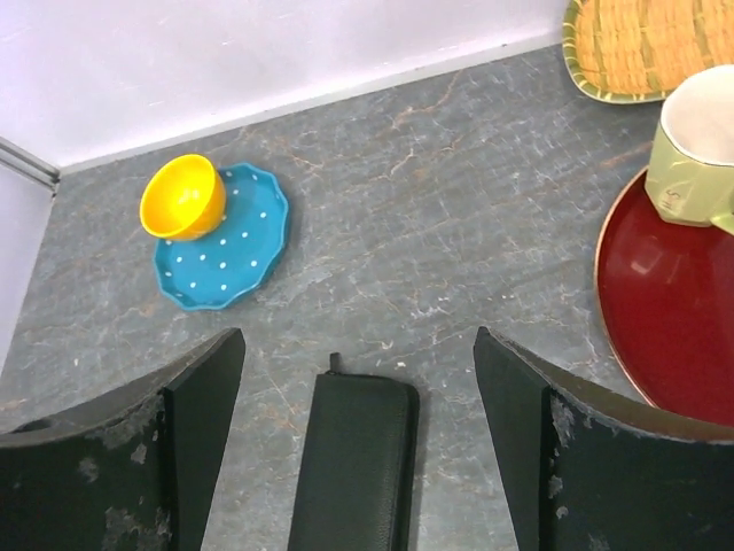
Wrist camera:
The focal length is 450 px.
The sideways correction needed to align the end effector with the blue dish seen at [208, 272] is 19.0 cm to the left.
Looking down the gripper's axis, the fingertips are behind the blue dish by 28.3 cm.
